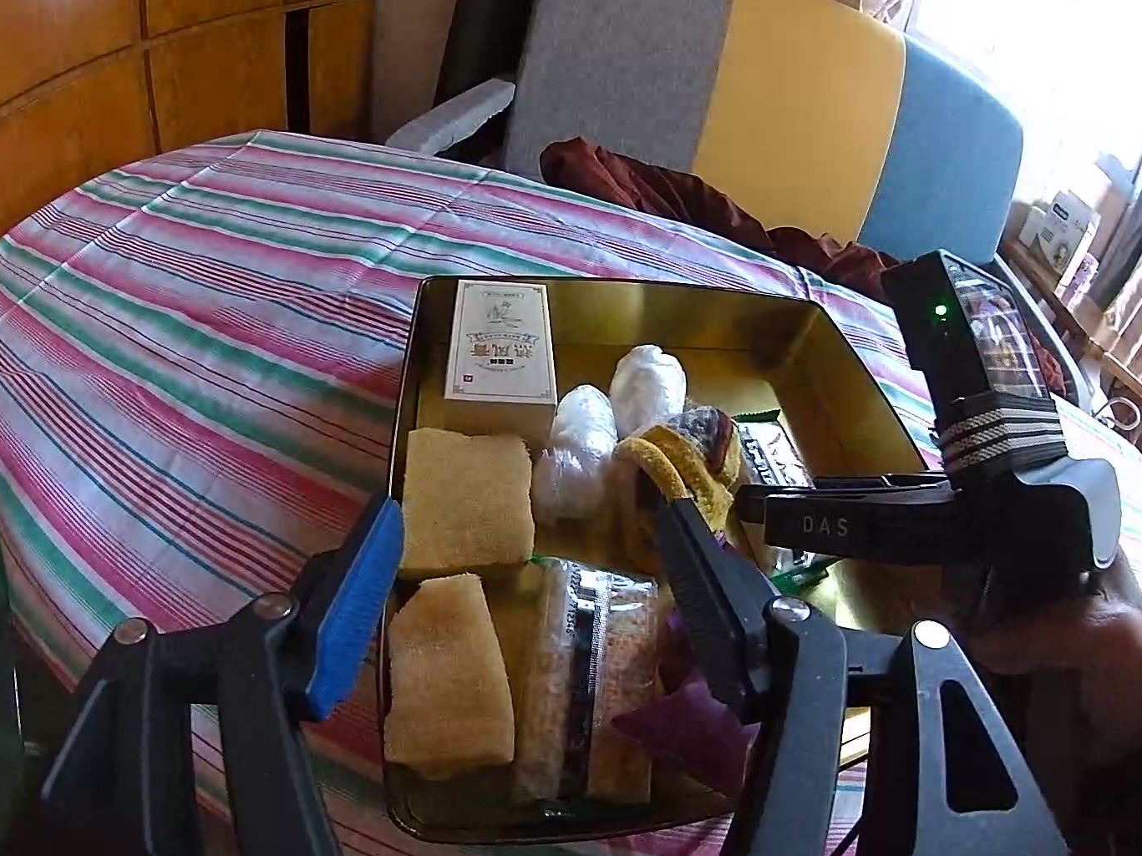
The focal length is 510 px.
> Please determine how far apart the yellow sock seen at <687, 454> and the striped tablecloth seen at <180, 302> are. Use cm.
36 centimetres
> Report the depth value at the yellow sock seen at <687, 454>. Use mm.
217 millimetres
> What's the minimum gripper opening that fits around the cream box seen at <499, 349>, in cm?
5 centimetres
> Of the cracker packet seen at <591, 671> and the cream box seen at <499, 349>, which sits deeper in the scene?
the cream box
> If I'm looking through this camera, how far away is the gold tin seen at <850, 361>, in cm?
29 centimetres
